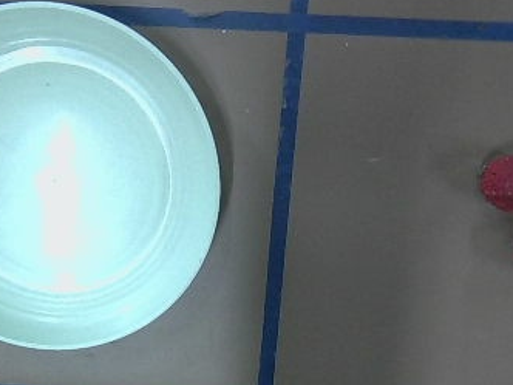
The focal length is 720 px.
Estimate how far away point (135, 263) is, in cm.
44.1
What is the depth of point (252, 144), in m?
0.423
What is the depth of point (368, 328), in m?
0.455
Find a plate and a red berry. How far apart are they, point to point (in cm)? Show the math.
Plate: at (45, 166), depth ≈ 42.8 cm
Red berry: at (509, 180), depth ≈ 39.9 cm
Gap across the image ≈ 26.2 cm
Depth gap = 42.8 − 39.9 = 2.9 cm
Total distance = √(gap across the image² + depth gap²) = √(26.2² + 2.9²) = 26.4 cm
